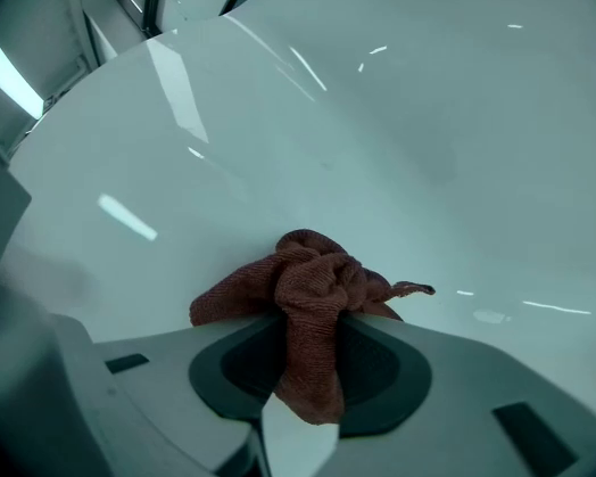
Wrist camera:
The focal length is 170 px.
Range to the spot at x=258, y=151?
13.0 cm

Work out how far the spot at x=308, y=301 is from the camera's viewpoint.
9.0 cm

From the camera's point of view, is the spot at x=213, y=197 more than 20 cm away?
no

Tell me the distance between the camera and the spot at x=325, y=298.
9.2 cm

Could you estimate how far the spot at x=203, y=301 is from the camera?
10.3 cm

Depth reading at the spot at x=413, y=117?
11.2 cm

